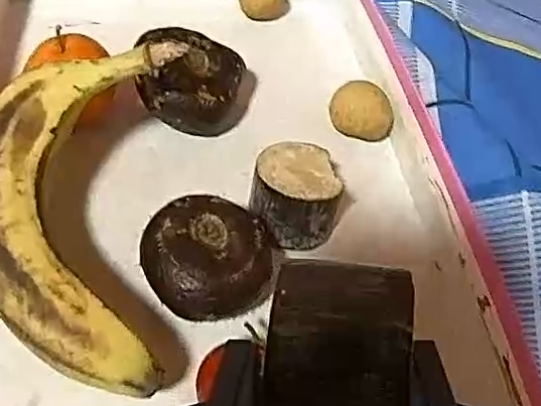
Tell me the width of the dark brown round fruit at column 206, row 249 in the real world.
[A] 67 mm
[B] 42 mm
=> B
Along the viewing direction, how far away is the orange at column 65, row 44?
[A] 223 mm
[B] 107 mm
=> A
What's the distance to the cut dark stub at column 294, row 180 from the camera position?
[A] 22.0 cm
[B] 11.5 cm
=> A
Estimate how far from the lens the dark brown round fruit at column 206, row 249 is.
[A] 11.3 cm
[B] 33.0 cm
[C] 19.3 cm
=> C
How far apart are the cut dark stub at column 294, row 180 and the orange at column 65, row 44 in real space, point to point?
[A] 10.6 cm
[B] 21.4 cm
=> A
